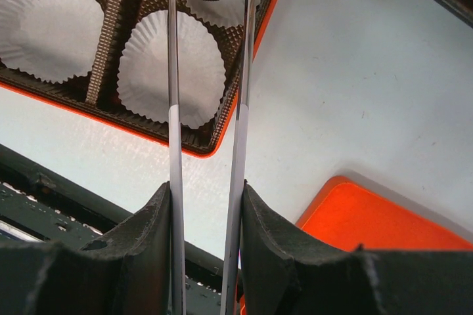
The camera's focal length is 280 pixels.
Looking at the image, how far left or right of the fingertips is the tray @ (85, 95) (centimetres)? Left 10.1 centimetres
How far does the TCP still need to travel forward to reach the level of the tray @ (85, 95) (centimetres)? Approximately 10.6 centimetres
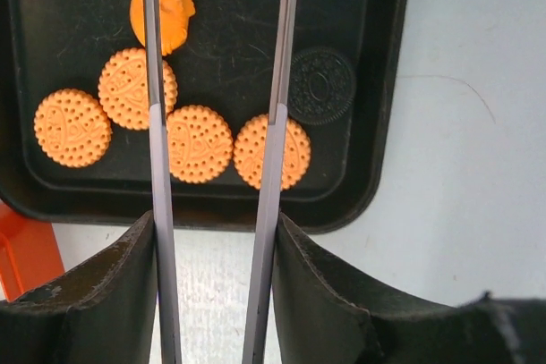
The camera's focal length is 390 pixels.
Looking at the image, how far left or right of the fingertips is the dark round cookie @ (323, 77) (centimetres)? Right 6.2 centimetres
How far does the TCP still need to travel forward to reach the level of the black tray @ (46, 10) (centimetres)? Approximately 14.2 centimetres
